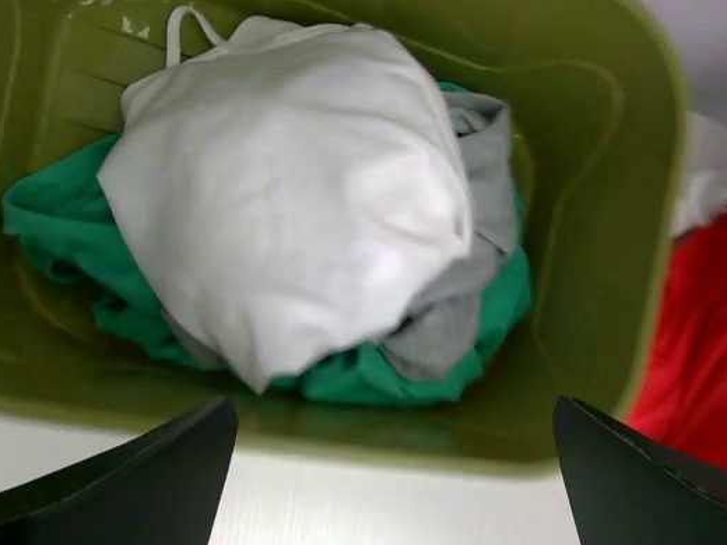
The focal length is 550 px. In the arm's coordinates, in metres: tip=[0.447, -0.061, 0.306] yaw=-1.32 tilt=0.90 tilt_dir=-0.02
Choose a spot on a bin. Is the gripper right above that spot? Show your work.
Bin: pixel (592, 278)
Spot straight below the gripper: (307, 366)
Gap right in the picture ≈ 0.194 m
Gap up in the picture ≈ 0.052 m
Picture right, in the arm's axes = (cos(yaw), sin(yaw)) = (cos(-1.32), sin(-1.32)) = (0.248, -0.969)
Picture up, in the arm's axes = (-sin(yaw), cos(yaw)) = (0.969, 0.248)
Move = gap right × picture right + gap up × picture up = 0.194 × (0.248, -0.969) + 0.052 × (0.969, 0.248) = (0.099, -0.175) m
Goal = tip + move = (0.447, -0.061) + (0.099, -0.175) = (0.546, -0.236) m
Length of the move = √(0.099² + (-0.175)²) = 0.201 m
Lined up (within 0.02 m)? 0.201 ≥ 0.02, so no
